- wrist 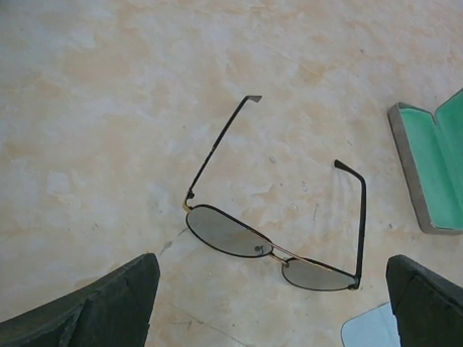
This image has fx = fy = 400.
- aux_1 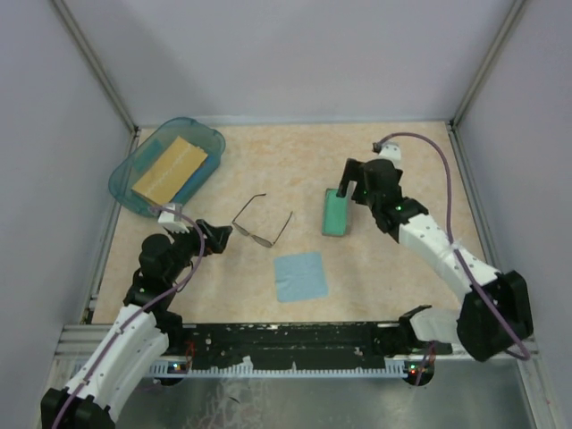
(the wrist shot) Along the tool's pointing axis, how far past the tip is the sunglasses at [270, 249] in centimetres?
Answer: 7.0 centimeters
